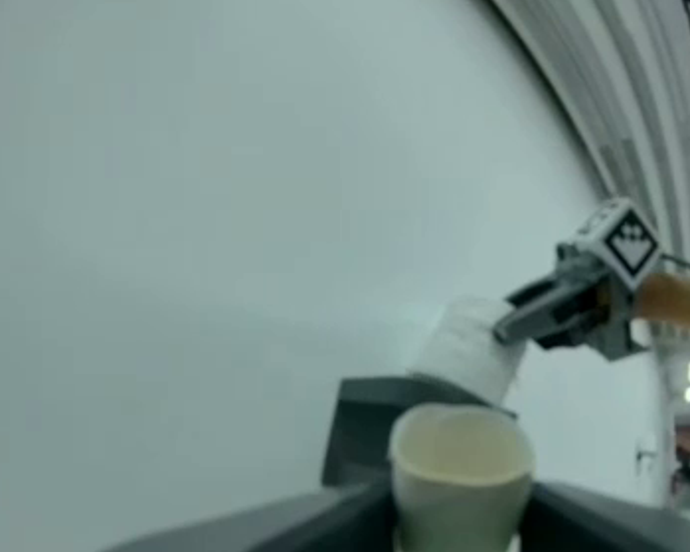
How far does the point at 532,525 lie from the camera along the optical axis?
55 millimetres

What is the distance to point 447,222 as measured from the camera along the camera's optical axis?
1.437 ft

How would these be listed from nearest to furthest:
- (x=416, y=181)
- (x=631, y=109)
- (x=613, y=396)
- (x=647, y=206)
(x=416, y=181) < (x=613, y=396) < (x=631, y=109) < (x=647, y=206)

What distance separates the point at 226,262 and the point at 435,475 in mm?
248

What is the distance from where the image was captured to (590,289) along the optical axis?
0.22 metres

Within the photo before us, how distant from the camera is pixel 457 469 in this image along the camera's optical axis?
0.07 metres

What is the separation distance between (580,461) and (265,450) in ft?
2.42

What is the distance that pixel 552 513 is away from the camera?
1.88 inches

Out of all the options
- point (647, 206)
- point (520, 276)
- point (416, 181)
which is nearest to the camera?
point (416, 181)

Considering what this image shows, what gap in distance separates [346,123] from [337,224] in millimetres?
149

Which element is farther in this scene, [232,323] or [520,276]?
[520,276]

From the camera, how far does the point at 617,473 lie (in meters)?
0.61

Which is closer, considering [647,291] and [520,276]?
[647,291]

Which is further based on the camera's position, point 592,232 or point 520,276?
point 520,276

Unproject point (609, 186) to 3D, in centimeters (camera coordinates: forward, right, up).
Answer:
(127.8, 145.1, 61.2)

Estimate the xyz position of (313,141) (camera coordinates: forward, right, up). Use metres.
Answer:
(0.354, -0.041, 0.153)

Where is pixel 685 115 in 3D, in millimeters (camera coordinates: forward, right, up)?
(857, 1633, 1011)

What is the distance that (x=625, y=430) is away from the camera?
740 millimetres

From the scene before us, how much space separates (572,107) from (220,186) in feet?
5.02

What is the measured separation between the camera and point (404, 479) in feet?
0.23

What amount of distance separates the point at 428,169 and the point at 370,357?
30.3 cm

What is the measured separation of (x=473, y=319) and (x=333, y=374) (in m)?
0.15

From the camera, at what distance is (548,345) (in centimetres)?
26.6
